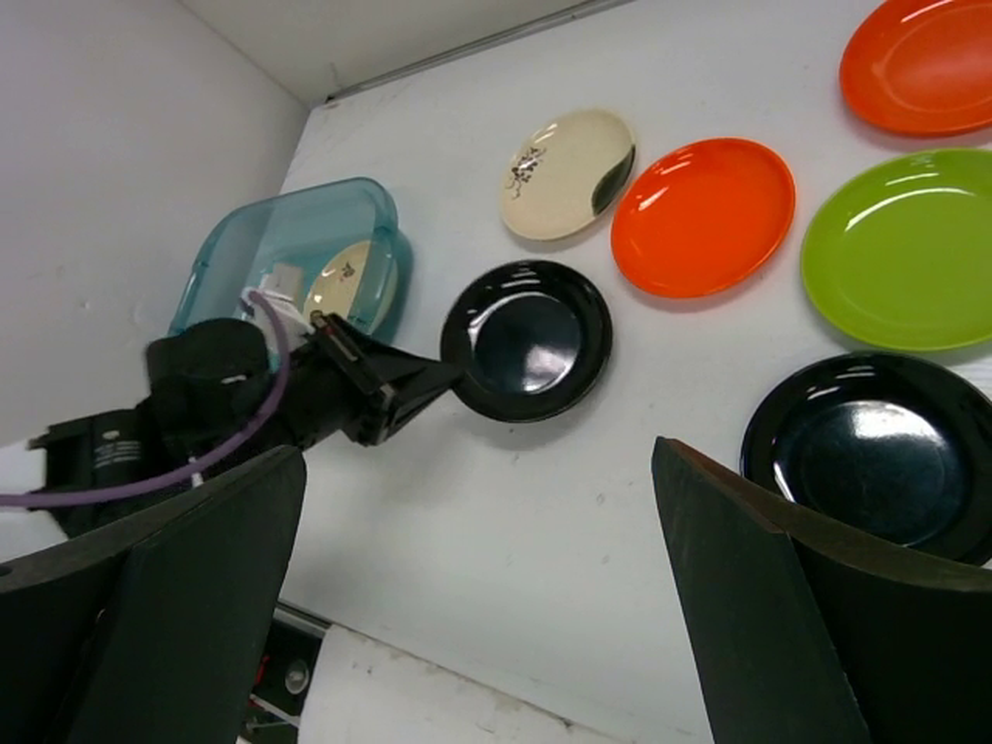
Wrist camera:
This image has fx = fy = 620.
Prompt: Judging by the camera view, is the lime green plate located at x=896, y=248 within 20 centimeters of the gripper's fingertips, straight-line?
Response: no

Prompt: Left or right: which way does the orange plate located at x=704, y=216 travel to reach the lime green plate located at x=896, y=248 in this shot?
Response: right

